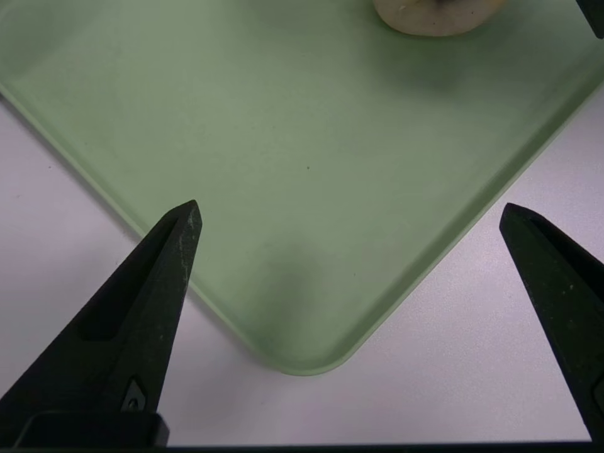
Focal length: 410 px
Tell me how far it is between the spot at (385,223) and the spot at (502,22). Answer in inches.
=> About 5.9 in, straight-line.
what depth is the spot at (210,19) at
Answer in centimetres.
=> 23.5 cm from the camera.
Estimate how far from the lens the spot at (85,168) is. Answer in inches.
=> I'd estimate 8.6 in.
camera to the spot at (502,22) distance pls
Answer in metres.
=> The spot at (502,22) sits about 0.248 m away.
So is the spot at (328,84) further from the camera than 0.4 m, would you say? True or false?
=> false
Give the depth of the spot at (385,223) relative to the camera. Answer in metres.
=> Close to 0.227 m.
